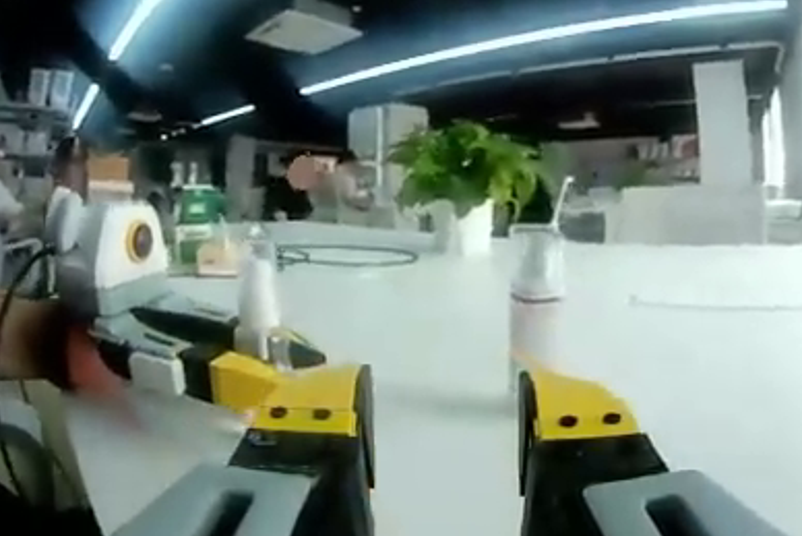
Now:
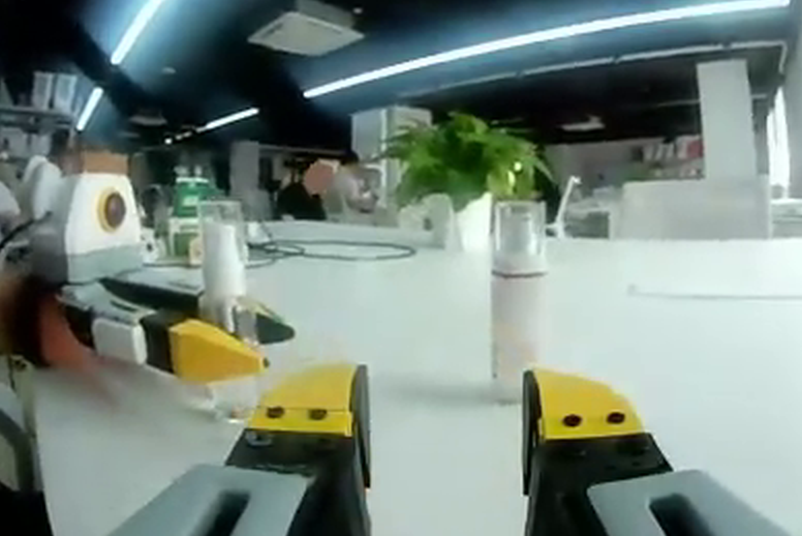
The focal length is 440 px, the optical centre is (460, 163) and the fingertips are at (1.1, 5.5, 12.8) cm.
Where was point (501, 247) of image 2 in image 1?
[518, 271]
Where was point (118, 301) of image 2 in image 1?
[152, 332]
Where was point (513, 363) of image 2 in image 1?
[518, 372]
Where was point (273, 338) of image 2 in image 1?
[305, 363]
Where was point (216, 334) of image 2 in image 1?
[254, 365]
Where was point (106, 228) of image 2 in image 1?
[134, 259]
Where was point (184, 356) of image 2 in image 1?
[225, 389]
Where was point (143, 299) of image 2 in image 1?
[175, 329]
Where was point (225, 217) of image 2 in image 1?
[258, 249]
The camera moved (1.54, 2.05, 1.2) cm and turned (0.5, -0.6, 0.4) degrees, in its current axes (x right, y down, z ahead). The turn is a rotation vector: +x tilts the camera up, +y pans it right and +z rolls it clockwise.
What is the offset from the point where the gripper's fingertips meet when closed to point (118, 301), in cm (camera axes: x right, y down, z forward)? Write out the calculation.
Match in image 1: (152, 332)
Lens distortion: too large to triangulate
Depth by eye ≈ 17.8 cm
Right of the camera ≈ -18.7 cm
Down from the camera ≈ 7.6 cm
From the fingertips = (right, down, depth) − fingertips = (-18.7, 7.6, 17.8) − (1.1, 5.5, 12.8) = (-19.8, 2.1, 5.0) cm
Between the fingers? no
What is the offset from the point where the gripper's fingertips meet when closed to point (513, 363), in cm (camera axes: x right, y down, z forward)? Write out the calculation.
Match in image 1: (518, 372)
Lens distortion: too large to triangulate
Depth by eye ≈ 23.6 cm
Right of the camera ≈ 3.1 cm
Down from the camera ≈ 11.6 cm
From the fingertips = (right, down, depth) − fingertips = (3.1, 11.6, 23.6) − (1.1, 5.5, 12.8) = (2.0, 6.1, 10.8) cm
Between the fingers? no
